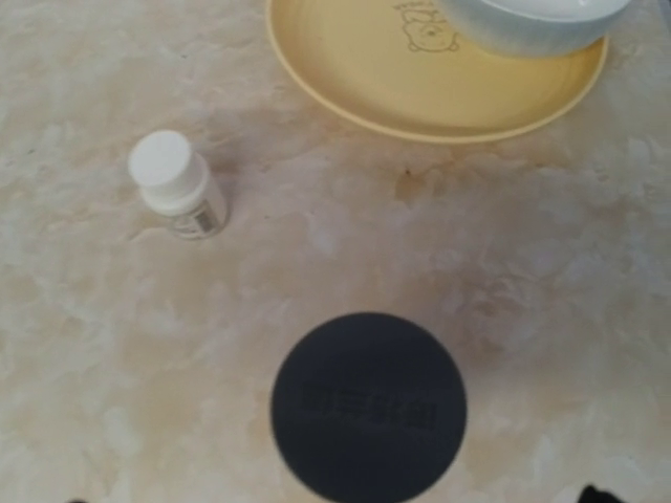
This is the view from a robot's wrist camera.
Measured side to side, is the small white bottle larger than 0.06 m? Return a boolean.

False

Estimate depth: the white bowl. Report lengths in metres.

0.233

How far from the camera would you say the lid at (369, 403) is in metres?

0.134

